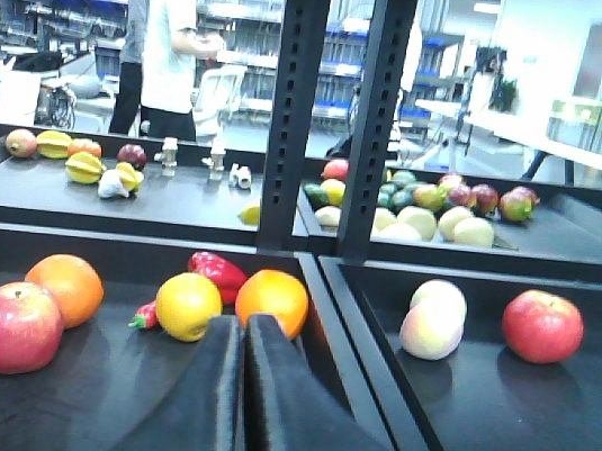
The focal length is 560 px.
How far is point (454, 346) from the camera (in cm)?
71.3
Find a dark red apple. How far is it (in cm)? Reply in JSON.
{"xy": [20, 142], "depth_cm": 145.2}
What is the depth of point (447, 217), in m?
1.187
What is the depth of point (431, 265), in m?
0.965
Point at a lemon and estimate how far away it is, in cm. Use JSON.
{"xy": [188, 299], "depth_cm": 67.4}
